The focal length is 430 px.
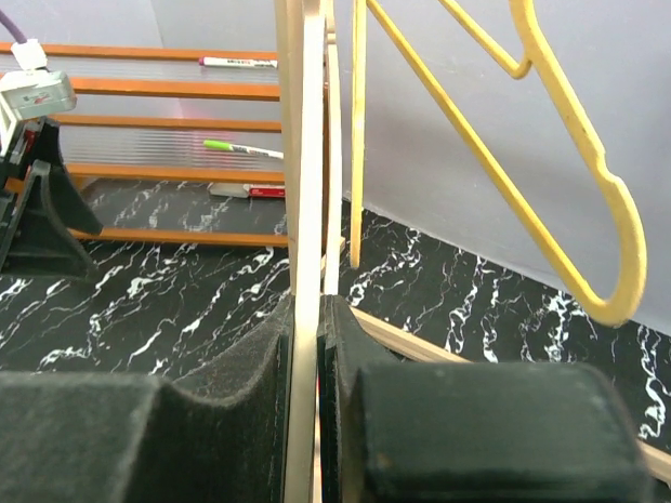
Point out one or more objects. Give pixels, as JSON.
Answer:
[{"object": "yellow hangers", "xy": [626, 223]}]

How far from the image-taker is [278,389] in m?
0.090

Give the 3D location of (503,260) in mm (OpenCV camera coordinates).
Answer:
(286, 15, 723)

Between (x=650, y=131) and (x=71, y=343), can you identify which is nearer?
(x=650, y=131)

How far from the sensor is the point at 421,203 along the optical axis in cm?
74.2

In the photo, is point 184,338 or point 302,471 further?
point 184,338

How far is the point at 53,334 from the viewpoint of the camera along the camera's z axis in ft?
2.005

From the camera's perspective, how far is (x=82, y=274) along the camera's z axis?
14.98 inches

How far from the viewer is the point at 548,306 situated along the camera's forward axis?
26.38 inches

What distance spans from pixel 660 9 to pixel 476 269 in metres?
0.407

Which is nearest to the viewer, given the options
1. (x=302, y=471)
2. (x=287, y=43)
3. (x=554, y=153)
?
(x=302, y=471)

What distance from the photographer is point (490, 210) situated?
67.9cm

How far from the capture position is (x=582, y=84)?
509mm

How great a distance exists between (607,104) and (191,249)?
25.02 inches

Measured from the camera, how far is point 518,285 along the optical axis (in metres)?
0.697

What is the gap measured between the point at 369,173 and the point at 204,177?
296 mm

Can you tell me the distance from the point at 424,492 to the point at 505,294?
708 millimetres

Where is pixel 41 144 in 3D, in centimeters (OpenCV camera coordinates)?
(-27.7, -10.1, 39.7)
